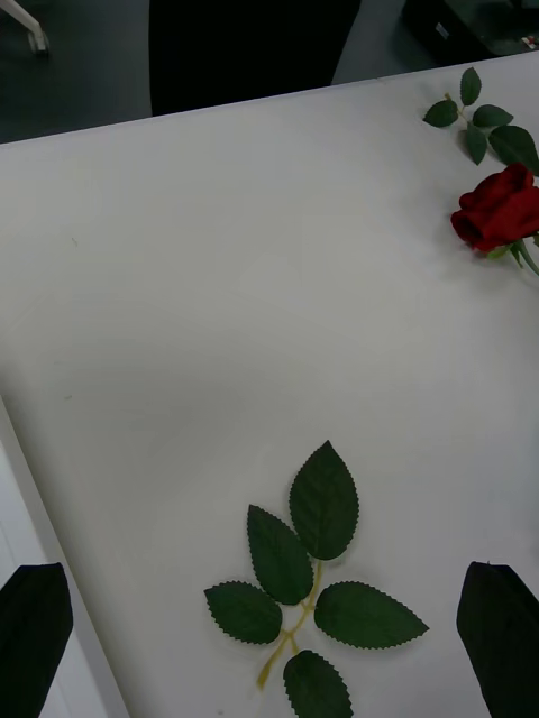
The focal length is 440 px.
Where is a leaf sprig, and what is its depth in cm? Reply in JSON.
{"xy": [325, 507], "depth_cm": 27.5}
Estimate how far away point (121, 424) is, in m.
0.276
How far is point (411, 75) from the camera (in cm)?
53.5
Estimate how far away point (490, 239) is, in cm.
39.9
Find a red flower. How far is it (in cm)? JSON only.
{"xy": [510, 205], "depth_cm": 37.8}
